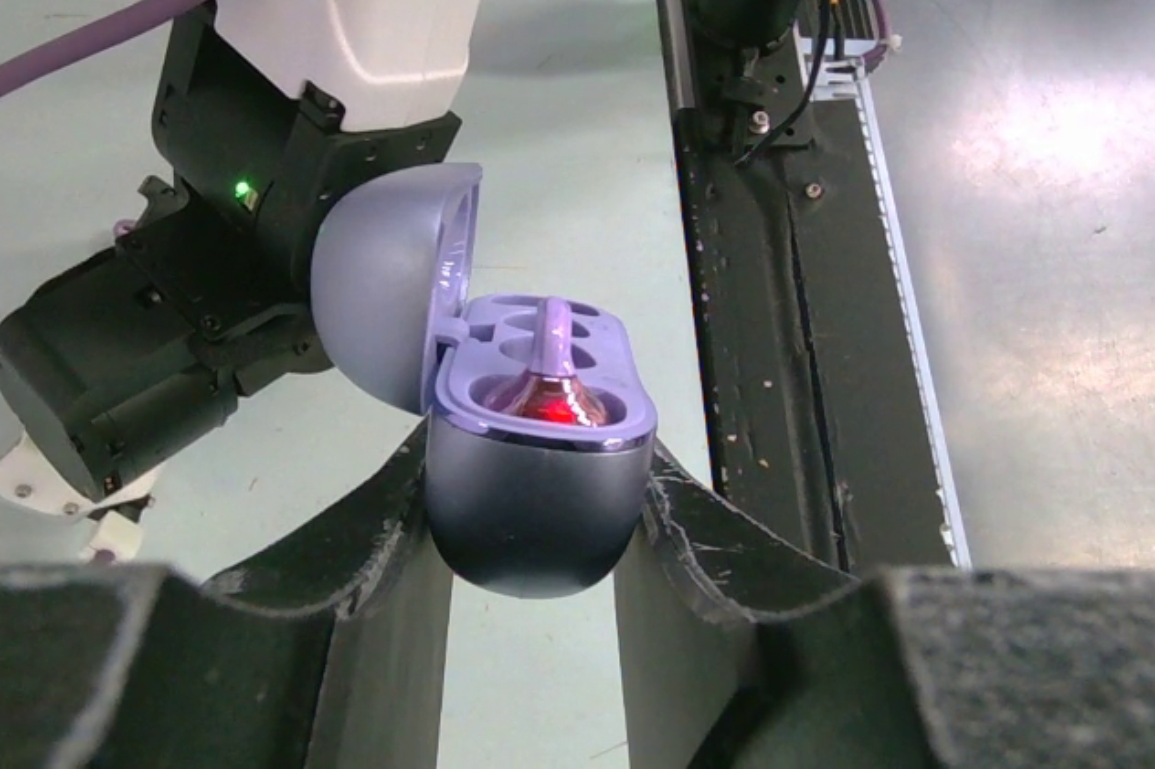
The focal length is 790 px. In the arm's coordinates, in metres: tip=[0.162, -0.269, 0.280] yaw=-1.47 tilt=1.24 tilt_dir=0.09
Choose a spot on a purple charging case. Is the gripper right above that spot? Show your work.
Purple charging case: at (534, 484)
Going straight down, the gripper lands at: (539, 432)
Gap right in the picture ≈ -0.002 m
Gap up in the picture ≈ -0.021 m
Picture right, in the arm's axes = (cos(yaw), sin(yaw)) = (cos(-1.47), sin(-1.47)) = (0.101, -0.995)
Picture up, in the arm's axes = (-sin(yaw), cos(yaw)) = (0.995, 0.101)
Move = gap right × picture right + gap up × picture up = -0.002 × (0.101, -0.995) + (-0.021) × (0.995, 0.101) = (-0.021, 0.000) m
Goal = tip + move = (0.162, -0.269) + (-0.021, 0.000) = (0.141, -0.269) m
Distance to move = √((-0.021)² + 0.000²) = 0.021 m
Lined up (within 0.02 m)? 0.021 ≥ 0.02, so no
